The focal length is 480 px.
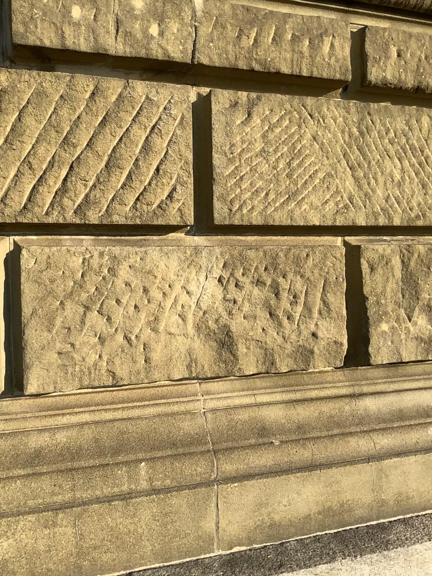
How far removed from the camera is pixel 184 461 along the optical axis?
1473 mm

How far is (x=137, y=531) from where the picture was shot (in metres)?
1.42

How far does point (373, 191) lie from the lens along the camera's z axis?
5.71ft

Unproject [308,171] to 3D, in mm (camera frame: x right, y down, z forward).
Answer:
(323, -384, 1658)

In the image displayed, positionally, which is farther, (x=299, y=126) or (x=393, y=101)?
(x=393, y=101)

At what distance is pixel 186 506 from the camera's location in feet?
4.82

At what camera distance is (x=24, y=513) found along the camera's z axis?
135 cm

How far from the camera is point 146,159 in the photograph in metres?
1.50

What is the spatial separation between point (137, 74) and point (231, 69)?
326 millimetres

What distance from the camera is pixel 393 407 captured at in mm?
1770

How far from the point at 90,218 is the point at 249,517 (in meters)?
1.07

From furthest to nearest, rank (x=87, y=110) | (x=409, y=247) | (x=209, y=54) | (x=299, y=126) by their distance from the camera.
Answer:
(x=409, y=247) > (x=299, y=126) > (x=209, y=54) > (x=87, y=110)

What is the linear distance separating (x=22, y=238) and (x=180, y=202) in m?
0.50

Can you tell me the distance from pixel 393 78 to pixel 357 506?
1.53 meters

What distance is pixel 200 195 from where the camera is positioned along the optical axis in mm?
1551

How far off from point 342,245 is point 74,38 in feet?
3.72

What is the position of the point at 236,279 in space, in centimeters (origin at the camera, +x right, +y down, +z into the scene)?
(7, -1, 160)

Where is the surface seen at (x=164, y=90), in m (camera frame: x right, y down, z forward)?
(-0.16, -0.61, 1.51)

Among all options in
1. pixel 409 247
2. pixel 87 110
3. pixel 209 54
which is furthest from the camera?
pixel 409 247

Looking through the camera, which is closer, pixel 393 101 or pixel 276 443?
pixel 276 443

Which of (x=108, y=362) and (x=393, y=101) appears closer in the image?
(x=108, y=362)

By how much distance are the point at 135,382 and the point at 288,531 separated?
707mm

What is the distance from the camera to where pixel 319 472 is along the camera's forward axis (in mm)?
1594
